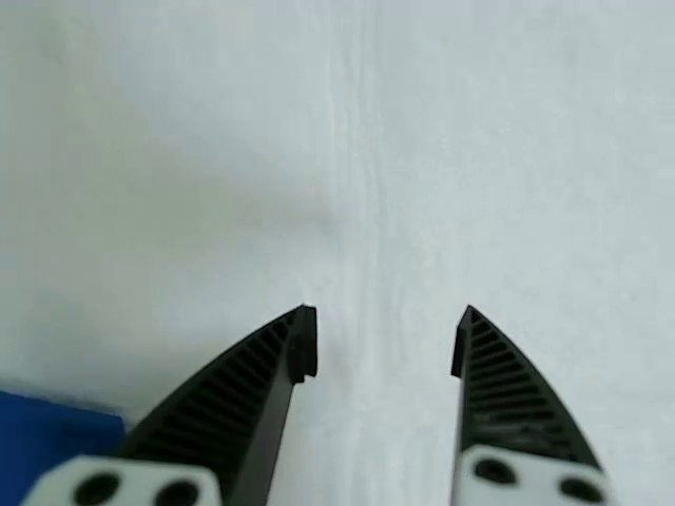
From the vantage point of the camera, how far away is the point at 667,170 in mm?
160

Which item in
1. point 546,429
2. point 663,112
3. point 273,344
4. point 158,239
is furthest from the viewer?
point 158,239

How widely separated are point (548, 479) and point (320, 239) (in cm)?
11.7

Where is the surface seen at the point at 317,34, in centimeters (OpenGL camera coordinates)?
(-0.7, 7.6, -16.4)

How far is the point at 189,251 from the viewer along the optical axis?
184 millimetres

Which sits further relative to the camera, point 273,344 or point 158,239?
point 158,239

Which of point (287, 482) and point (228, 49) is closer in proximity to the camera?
point (228, 49)

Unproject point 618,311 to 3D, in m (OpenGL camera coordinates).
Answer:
(0.099, -0.020, -0.169)

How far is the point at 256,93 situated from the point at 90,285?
10.1 cm

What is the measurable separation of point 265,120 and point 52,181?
88 mm

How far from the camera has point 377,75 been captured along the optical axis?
164mm

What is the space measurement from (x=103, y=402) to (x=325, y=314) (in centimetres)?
10.2

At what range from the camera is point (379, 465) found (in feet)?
0.63

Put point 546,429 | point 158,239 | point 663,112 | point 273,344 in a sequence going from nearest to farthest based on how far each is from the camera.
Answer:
point 546,429 < point 273,344 < point 663,112 < point 158,239

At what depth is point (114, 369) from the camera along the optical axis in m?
0.20

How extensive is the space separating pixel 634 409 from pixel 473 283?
0.07 meters

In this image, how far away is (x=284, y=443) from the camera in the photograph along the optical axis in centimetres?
19.4

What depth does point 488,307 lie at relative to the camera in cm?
17.4

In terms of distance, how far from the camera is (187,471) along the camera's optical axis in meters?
0.07

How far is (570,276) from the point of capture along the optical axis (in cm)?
16.9

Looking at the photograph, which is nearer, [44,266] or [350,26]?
[350,26]

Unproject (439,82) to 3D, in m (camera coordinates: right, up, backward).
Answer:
(0.035, 0.058, -0.163)

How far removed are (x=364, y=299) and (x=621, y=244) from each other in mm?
92
